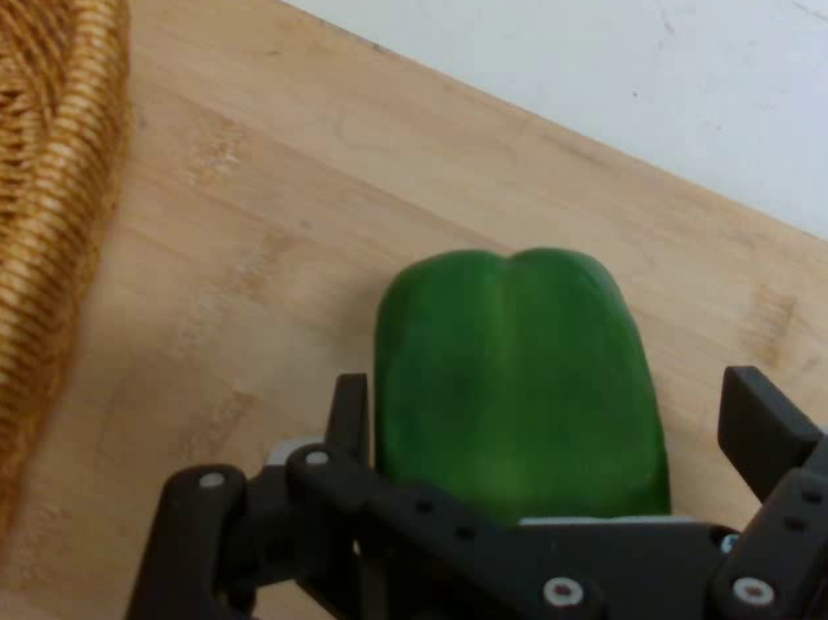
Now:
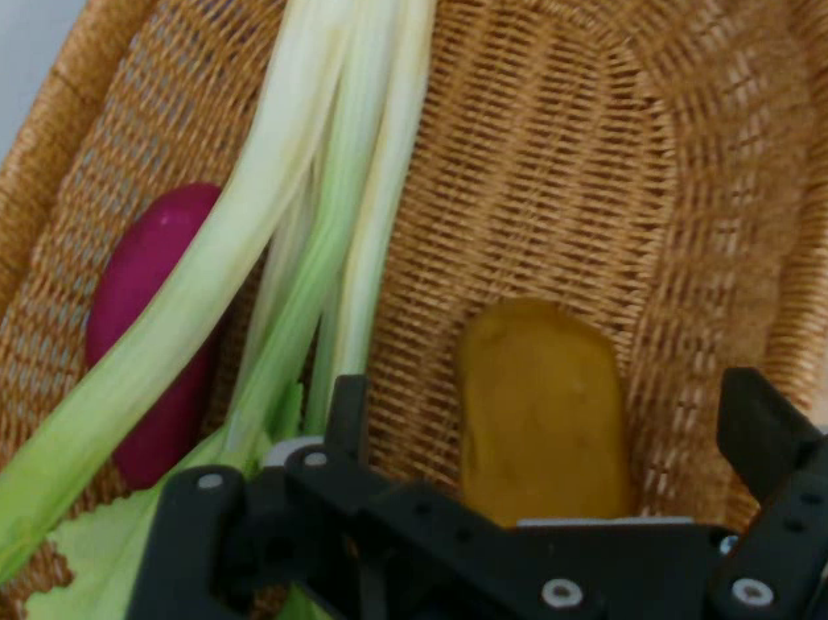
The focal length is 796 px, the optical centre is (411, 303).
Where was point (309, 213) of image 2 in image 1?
out of view
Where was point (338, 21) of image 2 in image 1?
out of view
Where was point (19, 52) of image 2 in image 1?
out of view
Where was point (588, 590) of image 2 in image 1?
on the gripper
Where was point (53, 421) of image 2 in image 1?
out of view
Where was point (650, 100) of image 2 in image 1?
[6, 95]
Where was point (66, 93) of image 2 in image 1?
out of view
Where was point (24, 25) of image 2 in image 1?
out of view
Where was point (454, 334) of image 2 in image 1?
out of view
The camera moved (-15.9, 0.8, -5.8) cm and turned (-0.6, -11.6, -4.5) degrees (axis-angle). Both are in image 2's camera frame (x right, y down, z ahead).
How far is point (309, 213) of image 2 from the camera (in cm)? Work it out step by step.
In image 1: out of view, so can't triangulate
Estimated depth ≈ 29.0 cm
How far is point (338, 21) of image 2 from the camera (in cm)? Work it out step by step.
In image 1: out of view, so can't triangulate
Estimated depth ≈ 29.3 cm
